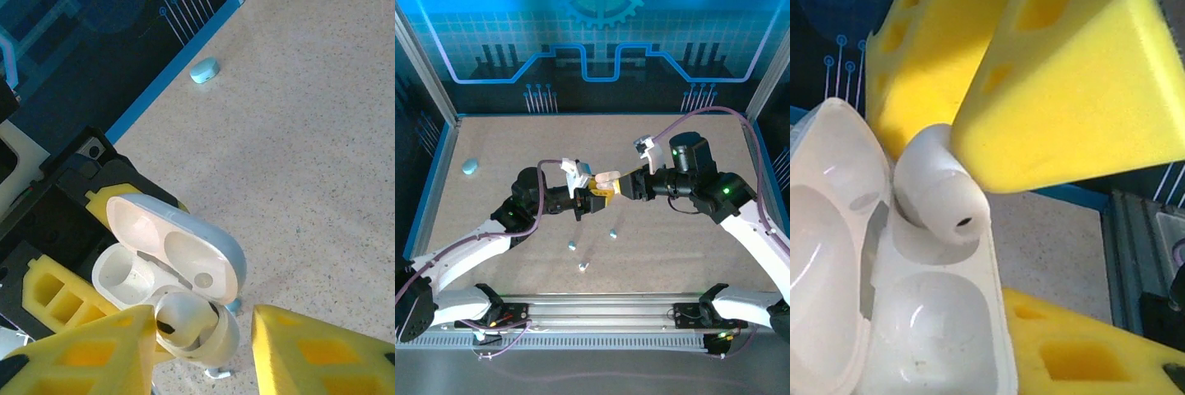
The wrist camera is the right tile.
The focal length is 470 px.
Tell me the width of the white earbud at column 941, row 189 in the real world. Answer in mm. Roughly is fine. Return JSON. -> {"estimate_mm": 14}
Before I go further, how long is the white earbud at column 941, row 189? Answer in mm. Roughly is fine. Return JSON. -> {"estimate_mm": 21}
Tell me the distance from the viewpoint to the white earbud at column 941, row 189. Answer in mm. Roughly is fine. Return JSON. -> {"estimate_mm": 79}
